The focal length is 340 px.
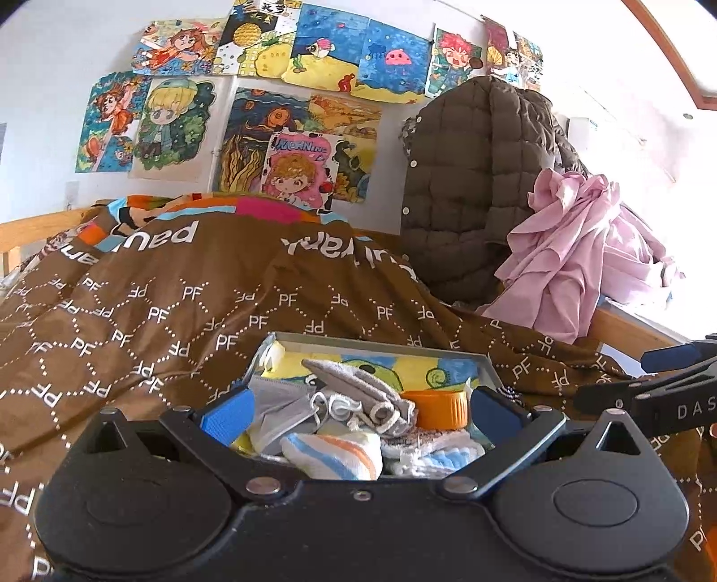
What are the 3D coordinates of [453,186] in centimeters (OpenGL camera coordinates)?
(23.2, 31.4, -79.6)

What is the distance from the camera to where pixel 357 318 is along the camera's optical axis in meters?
0.597

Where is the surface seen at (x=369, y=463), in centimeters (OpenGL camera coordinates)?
(0.5, -13.5, -27.2)

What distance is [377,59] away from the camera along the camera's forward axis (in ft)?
3.169

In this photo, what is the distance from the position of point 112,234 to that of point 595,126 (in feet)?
6.417

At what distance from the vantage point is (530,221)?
614 millimetres

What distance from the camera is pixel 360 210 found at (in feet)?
3.732

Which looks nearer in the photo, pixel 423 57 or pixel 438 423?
pixel 438 423

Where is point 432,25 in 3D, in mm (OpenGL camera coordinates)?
(279, 1145, -967)

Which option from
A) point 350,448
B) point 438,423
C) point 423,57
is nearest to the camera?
point 350,448

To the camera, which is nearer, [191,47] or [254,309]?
[254,309]

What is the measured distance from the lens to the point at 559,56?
1.152 metres

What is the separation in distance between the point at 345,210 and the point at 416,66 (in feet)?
2.093

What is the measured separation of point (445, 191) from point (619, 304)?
512mm

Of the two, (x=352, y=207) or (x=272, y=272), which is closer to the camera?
(x=272, y=272)

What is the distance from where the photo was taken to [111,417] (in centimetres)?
7.4

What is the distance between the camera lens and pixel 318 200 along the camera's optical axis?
1.080m

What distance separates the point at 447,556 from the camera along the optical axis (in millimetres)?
41

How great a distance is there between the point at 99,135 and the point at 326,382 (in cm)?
117.0

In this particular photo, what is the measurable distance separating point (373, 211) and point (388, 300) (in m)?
0.617

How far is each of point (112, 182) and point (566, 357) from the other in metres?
1.320

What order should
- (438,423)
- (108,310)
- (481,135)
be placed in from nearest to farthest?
(438,423) → (108,310) → (481,135)

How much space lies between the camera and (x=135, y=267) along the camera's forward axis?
507mm
